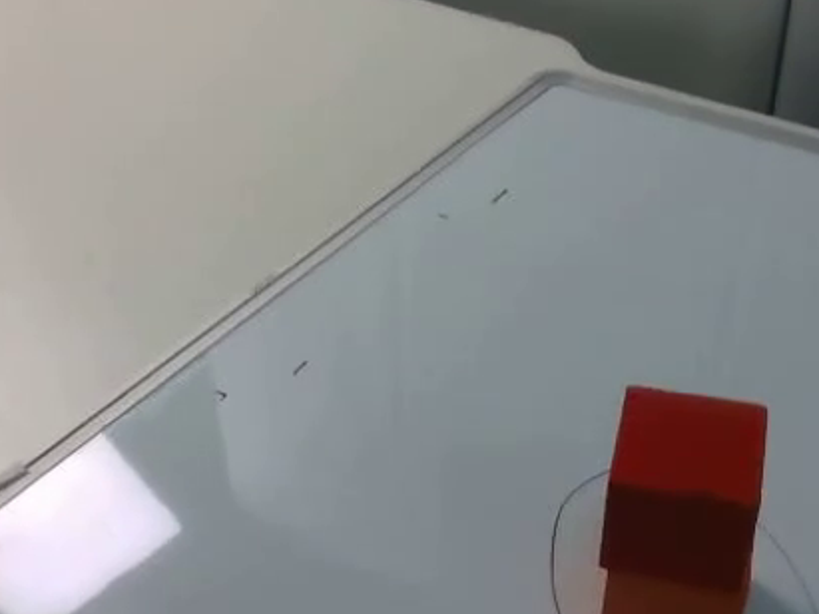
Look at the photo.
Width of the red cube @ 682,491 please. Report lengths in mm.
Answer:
around 49 mm
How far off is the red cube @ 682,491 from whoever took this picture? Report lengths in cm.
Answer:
around 40.2 cm
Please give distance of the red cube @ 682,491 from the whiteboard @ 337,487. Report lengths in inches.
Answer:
around 7.5 in
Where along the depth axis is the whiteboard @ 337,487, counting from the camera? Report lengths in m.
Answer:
around 0.549 m
